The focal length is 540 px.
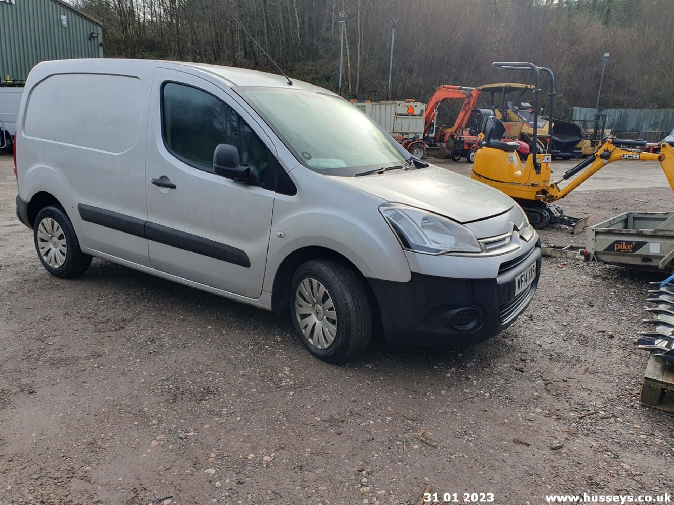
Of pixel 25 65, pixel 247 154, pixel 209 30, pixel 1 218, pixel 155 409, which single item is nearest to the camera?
pixel 155 409

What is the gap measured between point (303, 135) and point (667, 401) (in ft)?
9.06

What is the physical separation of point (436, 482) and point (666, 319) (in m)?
1.95

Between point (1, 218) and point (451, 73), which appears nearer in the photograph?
point (1, 218)

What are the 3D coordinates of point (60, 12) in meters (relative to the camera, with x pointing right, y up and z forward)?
(-11.70, 10.18, 22.64)

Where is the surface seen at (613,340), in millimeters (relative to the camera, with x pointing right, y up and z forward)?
(2091, -665, 4047)

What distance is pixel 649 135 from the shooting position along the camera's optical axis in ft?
112

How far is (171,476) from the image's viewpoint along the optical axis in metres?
2.45

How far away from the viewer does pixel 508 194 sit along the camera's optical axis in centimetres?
840

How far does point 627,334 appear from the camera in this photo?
4.15m

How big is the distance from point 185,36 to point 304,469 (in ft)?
103

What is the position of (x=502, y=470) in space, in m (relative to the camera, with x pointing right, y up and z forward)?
(0.78, -1.03, 2.53)

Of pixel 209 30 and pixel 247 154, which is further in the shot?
pixel 209 30

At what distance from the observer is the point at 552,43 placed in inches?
1478

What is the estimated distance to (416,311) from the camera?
3135 mm

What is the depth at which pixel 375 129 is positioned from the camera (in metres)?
4.48

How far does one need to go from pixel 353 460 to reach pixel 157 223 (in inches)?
94.8

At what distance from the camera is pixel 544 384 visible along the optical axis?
3.35 m

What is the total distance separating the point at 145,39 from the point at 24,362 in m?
30.1

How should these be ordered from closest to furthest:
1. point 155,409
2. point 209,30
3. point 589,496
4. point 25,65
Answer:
point 589,496 < point 155,409 < point 25,65 < point 209,30

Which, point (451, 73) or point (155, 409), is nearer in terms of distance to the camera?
point (155, 409)

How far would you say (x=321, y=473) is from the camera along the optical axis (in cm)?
250

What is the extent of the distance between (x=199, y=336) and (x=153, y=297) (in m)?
1.02
